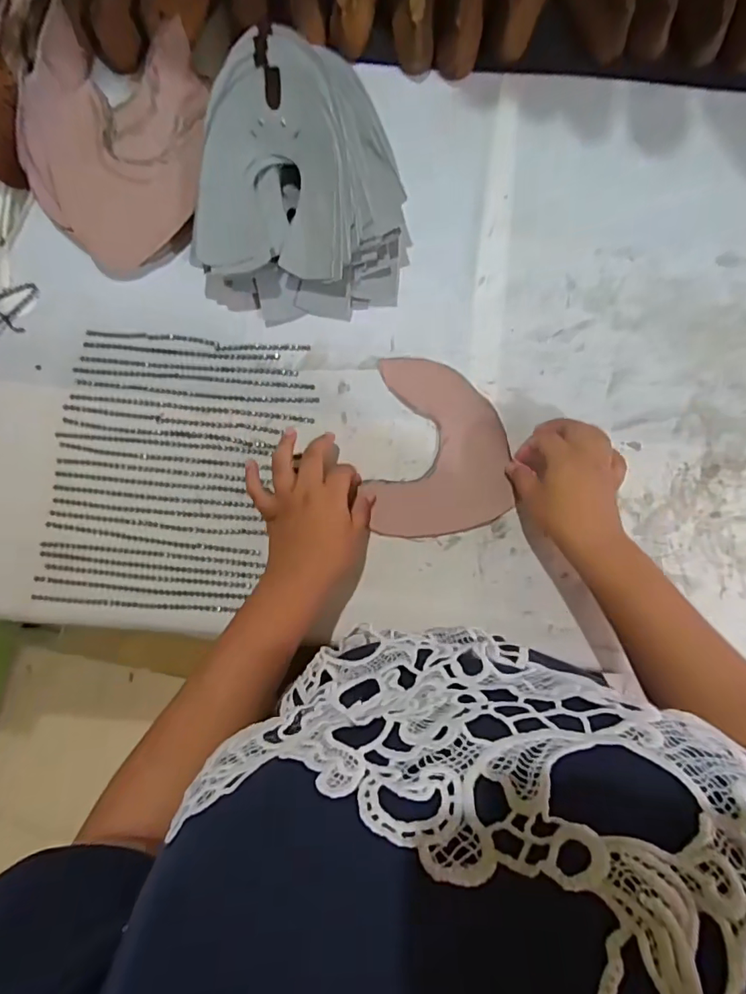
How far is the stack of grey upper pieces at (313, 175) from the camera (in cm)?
45.5
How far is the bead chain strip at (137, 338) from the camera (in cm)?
48.5
